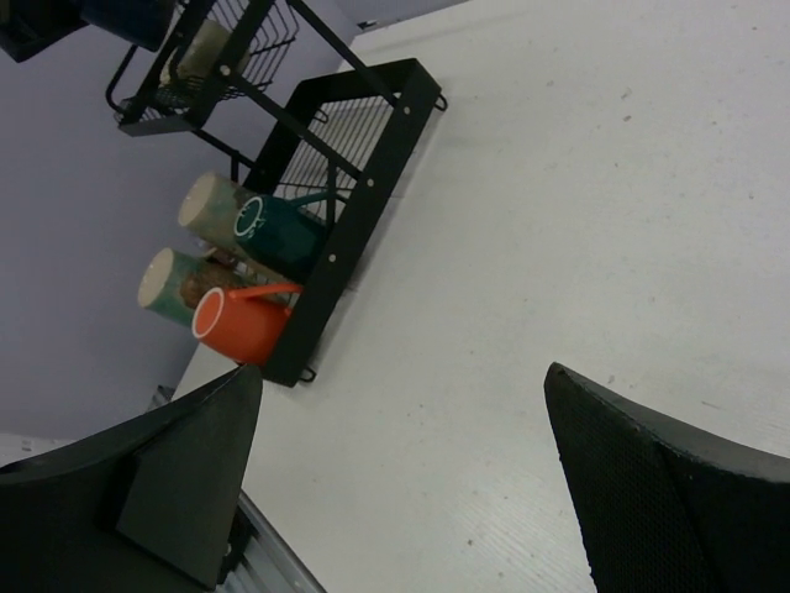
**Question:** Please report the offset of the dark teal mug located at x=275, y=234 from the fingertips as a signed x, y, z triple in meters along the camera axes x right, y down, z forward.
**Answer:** -0.132, -0.090, 0.352

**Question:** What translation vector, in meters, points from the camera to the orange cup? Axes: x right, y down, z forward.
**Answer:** -0.171, 0.021, 0.503

